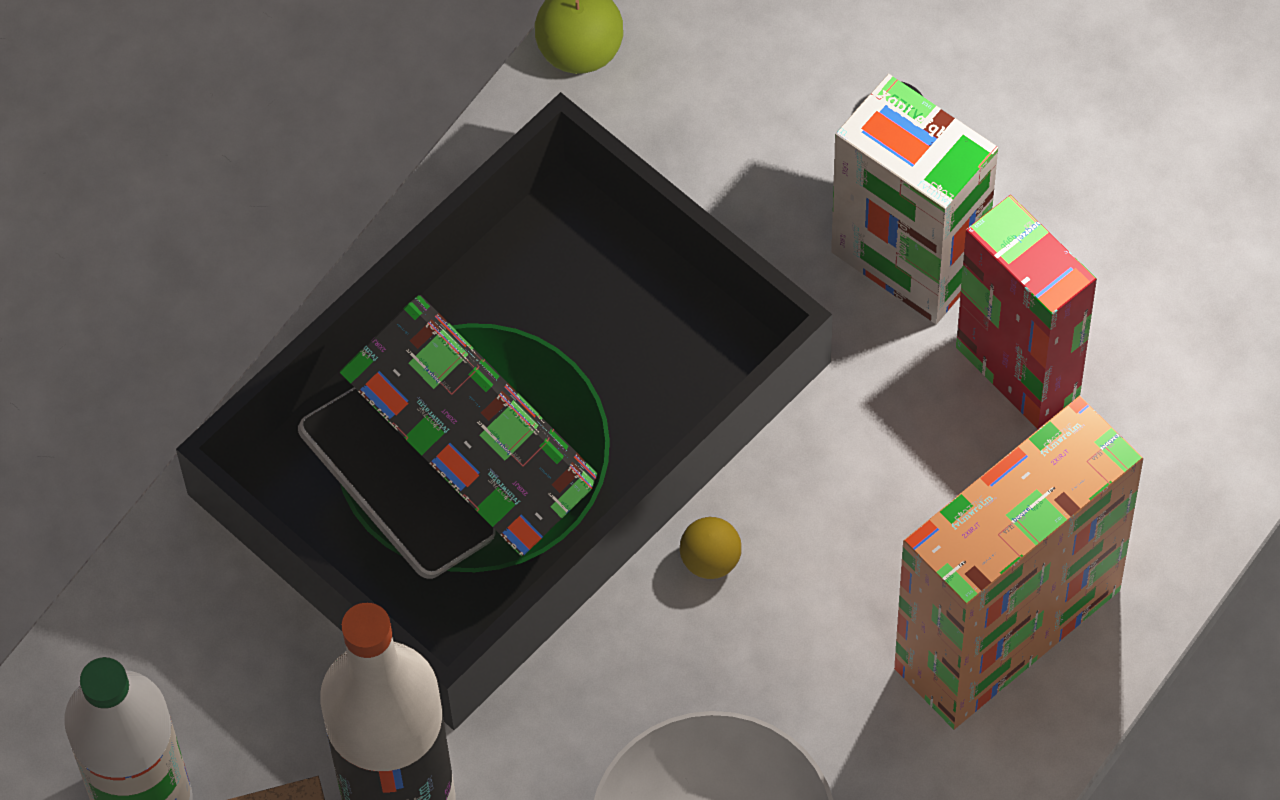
<question>Estimate depth: the ball at pixel column 710, row 547. Use cm. Leave out the unit.</question>
<answer>320</answer>
<question>Estimate depth: the phone at pixel column 395, row 485. Use cm. Leave out the unit.</question>
<answer>319</answer>
<question>Estimate depth: the bottle at pixel column 124, row 736. Use cm. Leave out the unit.</question>
<answer>301</answer>
